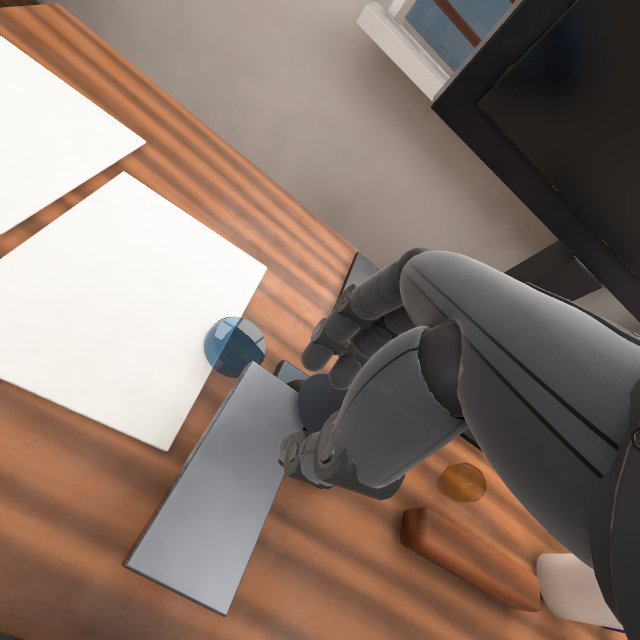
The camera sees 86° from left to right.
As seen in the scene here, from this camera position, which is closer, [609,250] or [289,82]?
[609,250]

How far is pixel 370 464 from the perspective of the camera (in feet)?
0.317

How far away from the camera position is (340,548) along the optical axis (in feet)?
1.225

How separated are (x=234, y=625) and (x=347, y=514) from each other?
0.153 metres

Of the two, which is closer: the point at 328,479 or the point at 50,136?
the point at 328,479

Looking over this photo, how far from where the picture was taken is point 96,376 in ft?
1.037

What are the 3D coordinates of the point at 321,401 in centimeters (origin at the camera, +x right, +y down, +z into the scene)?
(0.2, 8.5, 35.5)

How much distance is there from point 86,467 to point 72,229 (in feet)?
0.807

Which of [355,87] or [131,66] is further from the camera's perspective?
[355,87]

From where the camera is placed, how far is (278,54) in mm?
1372

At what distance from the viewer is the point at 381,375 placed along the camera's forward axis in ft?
0.297

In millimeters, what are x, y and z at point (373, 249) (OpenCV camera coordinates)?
(293, -387, 1867)

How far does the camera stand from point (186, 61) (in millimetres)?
1491

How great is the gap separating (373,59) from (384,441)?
1.587 meters

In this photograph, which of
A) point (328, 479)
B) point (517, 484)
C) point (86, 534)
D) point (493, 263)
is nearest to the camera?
point (517, 484)

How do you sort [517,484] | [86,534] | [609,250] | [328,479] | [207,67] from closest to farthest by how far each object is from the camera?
[517,484]
[328,479]
[86,534]
[609,250]
[207,67]

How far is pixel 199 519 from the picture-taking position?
0.252 m

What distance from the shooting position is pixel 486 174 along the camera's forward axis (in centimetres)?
144.9

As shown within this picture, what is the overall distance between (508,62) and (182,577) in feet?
1.593

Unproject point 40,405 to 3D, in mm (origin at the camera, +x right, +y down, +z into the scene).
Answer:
(-235, 72, 287)

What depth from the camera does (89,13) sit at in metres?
1.473

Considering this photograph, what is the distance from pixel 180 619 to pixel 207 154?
580 mm

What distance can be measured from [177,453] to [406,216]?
1600 millimetres
